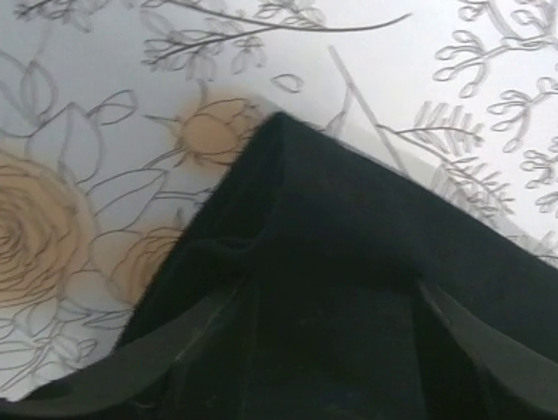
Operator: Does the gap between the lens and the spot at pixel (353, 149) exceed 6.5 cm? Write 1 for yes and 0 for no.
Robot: 1
